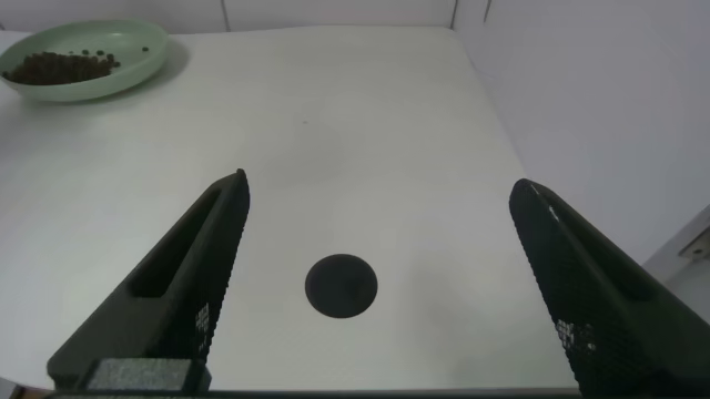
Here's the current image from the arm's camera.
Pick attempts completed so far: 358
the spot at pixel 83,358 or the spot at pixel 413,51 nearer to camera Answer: the spot at pixel 83,358
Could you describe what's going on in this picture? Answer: Two dark gripper fingers reach in from the left and right over a pale, mostly empty surface. Between them is a flat-looking black circle, and a light green dish holding small brown pieces sits at the upper left. A plain white panel or wall rises along the right side.
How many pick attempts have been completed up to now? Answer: 358 pick attempts
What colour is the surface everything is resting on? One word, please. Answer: White
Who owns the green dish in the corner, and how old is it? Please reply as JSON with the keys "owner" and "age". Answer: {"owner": "can't tell from the photo", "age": "can't tell from the photo"}
